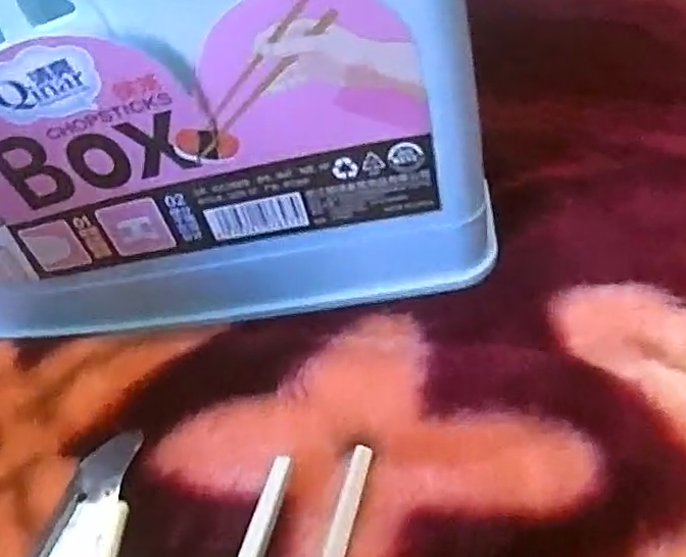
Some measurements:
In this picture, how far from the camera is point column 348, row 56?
roughly 13.6 cm
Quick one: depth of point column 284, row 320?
roughly 18.1 cm
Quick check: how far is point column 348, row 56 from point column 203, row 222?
roughly 6.1 cm
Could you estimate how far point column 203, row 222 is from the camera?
roughly 16.8 cm
